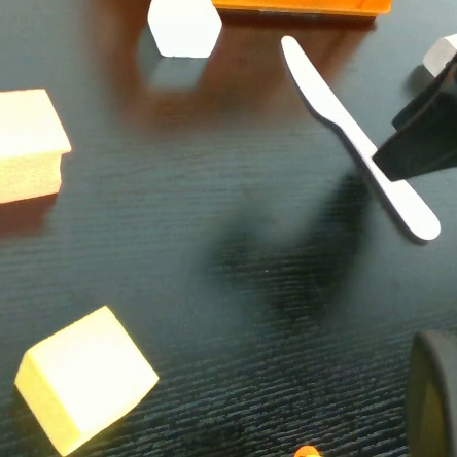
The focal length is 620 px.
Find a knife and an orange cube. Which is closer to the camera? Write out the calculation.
Knife: pixel (418, 217), depth: about 40.4 cm
Orange cube: pixel (15, 142), depth: about 27.9 cm
Depths: 27.9 < 40.4
Answer: orange cube
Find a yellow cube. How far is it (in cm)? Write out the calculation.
Position in the image: (86, 375)
Edge pixels: (33, 412), (132, 342)
Size in the image = sqrt((132 - 33)^2 + (412 - 342)^2) = 121 px
Physical size: about 4.8 cm
Depth = focal length * physical size / size in the image = 620 * 4.8 / 121 = 24.6 cm
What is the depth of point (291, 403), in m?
0.297
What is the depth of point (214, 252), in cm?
33.2
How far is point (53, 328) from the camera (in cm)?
27.5
